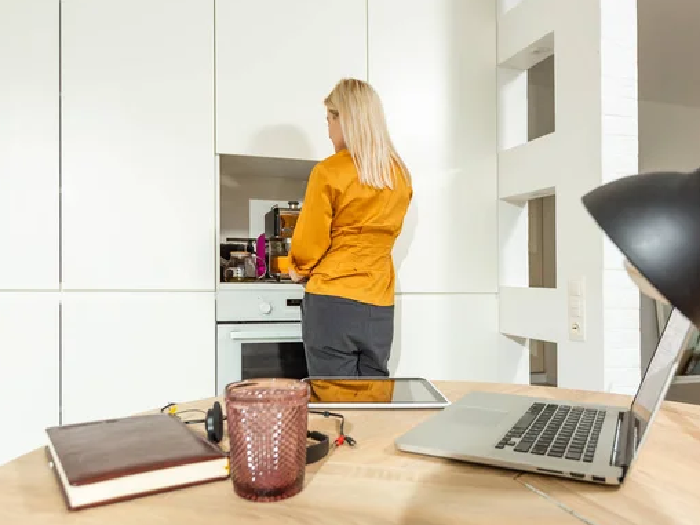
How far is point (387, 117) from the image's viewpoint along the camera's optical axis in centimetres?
248

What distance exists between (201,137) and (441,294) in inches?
49.0

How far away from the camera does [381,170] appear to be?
1854mm

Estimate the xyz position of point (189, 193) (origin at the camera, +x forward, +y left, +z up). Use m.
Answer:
(2.20, 0.64, 0.28)

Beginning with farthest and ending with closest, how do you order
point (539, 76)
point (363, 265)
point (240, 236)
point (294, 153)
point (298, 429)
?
point (539, 76) → point (240, 236) → point (294, 153) → point (363, 265) → point (298, 429)

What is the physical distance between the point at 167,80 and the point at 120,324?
0.98 metres

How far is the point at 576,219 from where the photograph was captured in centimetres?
202

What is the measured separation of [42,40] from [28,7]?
0.13 metres

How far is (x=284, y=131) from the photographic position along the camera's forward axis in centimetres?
233

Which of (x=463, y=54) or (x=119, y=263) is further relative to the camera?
(x=463, y=54)

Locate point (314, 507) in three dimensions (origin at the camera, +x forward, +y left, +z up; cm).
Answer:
(52, 3, -23)

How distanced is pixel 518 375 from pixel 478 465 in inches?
84.3

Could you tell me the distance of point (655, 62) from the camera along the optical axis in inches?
175

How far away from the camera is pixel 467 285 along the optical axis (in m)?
2.54

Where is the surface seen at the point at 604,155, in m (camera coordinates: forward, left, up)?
(1.90, -0.89, 0.37)

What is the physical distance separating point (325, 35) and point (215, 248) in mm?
1045

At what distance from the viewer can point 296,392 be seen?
58 centimetres

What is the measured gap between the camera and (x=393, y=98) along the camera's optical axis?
249 cm

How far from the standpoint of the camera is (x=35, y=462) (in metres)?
0.64

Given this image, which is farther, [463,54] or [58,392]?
[463,54]

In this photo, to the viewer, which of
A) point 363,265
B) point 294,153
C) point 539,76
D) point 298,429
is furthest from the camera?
point 539,76

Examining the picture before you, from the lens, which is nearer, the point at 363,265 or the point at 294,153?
the point at 363,265

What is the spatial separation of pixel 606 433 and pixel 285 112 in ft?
6.40
